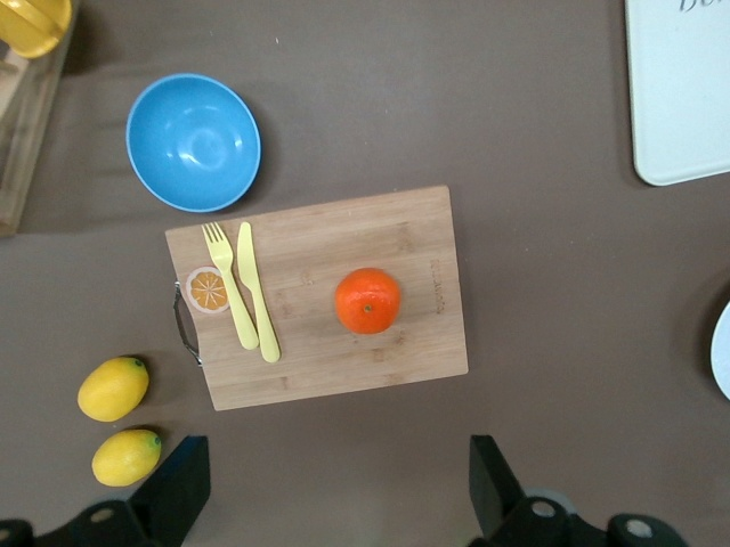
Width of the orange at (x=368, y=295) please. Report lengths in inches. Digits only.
2.7

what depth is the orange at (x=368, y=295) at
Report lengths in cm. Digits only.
47.3

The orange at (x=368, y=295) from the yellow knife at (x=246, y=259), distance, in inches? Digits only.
6.0

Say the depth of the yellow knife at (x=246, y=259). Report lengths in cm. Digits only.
51.2

